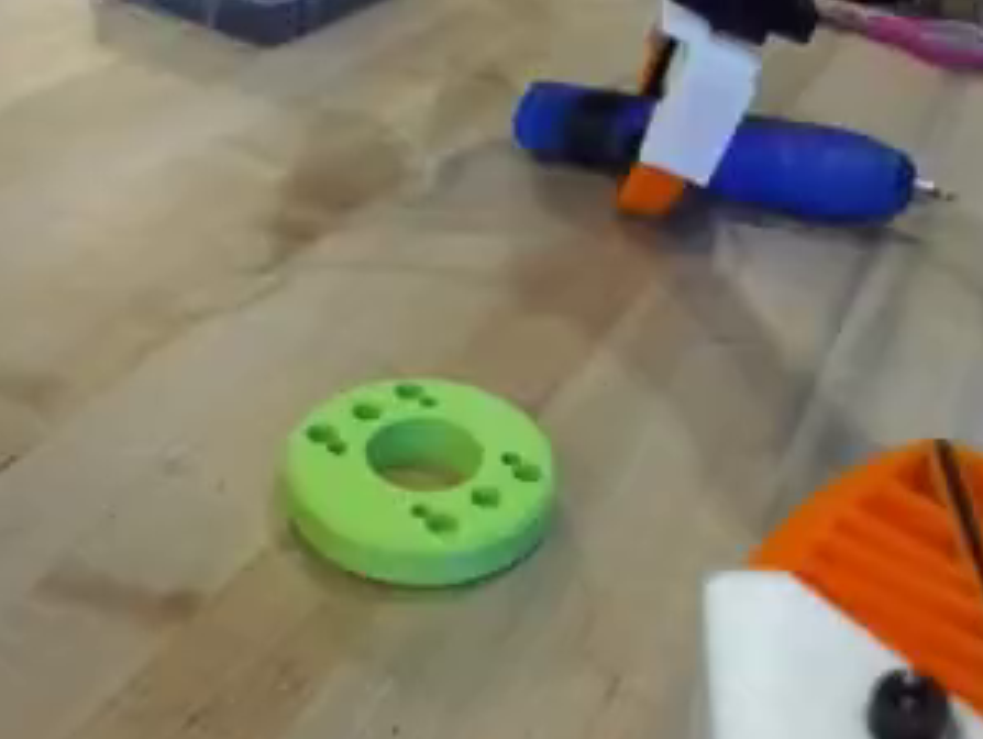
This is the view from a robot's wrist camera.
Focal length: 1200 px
Would a ruler show the green disc at (417,463) as wider than 5 centimeters?
1) Yes
2) No
Answer: 1
how far away is the green disc at (417,463) from the camera in this shot
1) 42 centimeters
2) 12 centimeters
3) 23 centimeters
Answer: 1
